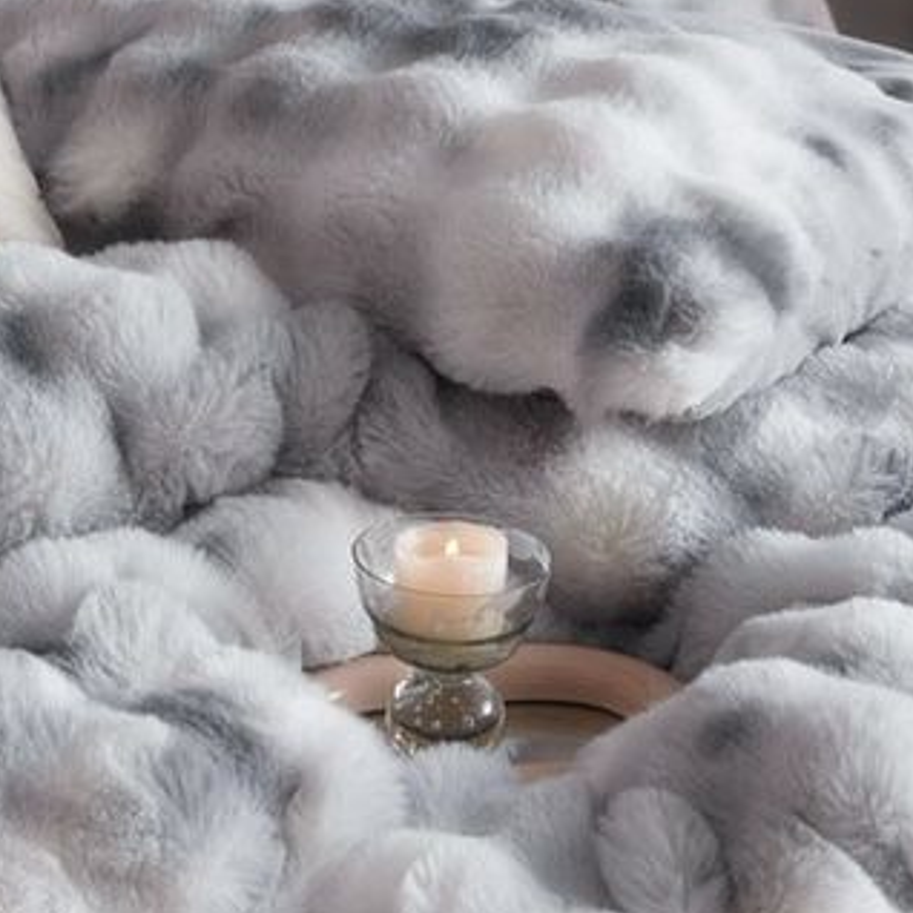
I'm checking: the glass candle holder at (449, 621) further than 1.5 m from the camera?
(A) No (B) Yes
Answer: (B) Yes
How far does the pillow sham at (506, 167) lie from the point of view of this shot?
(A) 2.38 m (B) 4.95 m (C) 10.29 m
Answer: (A) 2.38 m
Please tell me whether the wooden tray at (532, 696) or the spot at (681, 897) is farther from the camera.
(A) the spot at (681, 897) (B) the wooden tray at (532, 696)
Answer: (B) the wooden tray at (532, 696)
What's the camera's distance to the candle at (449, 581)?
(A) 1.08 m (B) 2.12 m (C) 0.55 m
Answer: (B) 2.12 m
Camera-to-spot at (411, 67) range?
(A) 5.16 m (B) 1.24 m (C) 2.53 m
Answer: (C) 2.53 m
